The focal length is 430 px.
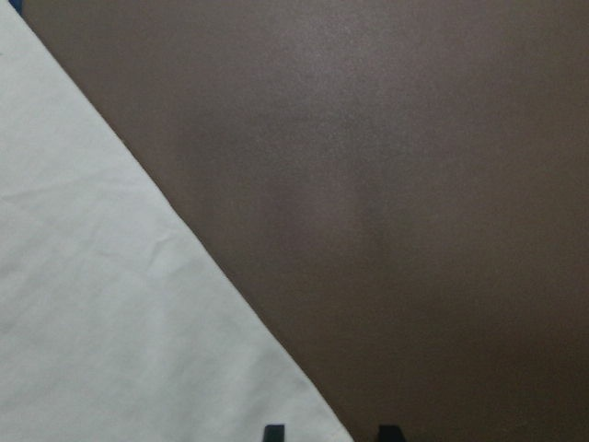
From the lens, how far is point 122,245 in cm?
17.5

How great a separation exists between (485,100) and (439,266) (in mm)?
74

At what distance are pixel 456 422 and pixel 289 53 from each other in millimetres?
164

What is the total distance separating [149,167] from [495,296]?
0.15 m

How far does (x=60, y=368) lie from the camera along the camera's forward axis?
167mm

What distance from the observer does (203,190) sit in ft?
0.59

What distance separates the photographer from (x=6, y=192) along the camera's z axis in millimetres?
183

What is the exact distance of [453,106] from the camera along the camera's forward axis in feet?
0.59

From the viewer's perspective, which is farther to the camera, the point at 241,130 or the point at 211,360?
the point at 241,130

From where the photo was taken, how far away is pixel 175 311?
16.8 cm

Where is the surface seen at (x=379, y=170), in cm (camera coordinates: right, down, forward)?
(3.5, -2.0, 17.6)

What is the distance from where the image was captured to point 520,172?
0.17 metres

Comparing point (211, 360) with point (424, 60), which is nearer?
point (211, 360)

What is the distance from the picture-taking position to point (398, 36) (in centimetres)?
18.8

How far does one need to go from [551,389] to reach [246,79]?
173 millimetres

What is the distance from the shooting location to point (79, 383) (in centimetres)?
16.5

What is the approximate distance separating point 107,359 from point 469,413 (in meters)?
0.14

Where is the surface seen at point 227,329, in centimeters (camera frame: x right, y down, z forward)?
(-2.6, 4.2, 16.5)

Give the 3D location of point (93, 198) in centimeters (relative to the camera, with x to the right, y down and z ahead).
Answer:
(-8.6, -0.9, 18.0)

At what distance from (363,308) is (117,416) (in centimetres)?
10.2
